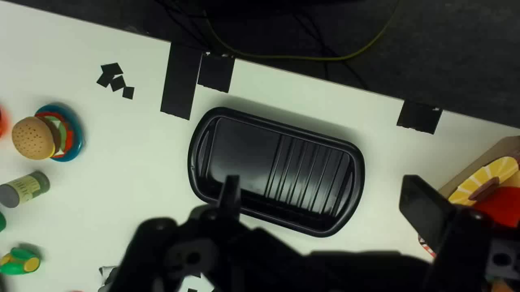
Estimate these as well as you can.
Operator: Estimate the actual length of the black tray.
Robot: ~255 mm
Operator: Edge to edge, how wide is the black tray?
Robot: ~149 mm
